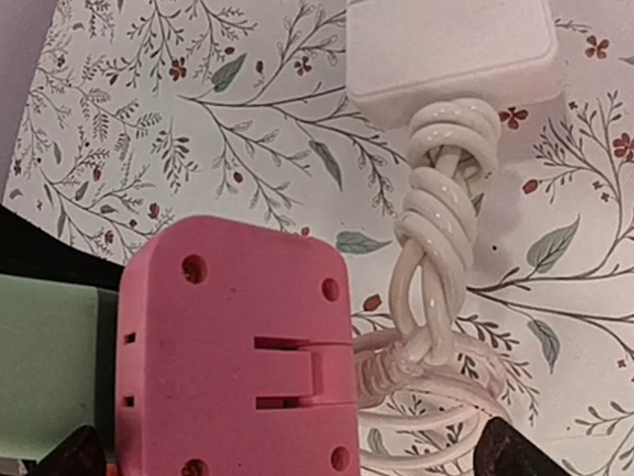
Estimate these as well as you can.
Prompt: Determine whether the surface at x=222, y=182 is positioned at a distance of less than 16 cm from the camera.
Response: no

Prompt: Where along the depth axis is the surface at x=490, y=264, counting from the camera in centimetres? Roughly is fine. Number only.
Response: 24

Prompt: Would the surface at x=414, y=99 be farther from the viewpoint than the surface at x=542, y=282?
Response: no

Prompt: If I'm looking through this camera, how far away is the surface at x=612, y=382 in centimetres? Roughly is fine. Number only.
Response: 21

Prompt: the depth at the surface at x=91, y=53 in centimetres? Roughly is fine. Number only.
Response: 41

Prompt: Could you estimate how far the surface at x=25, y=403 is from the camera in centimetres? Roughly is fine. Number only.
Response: 9

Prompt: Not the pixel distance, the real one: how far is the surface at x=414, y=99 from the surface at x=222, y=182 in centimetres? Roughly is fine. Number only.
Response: 18

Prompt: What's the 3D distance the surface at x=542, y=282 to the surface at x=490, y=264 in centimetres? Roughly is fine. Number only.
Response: 3

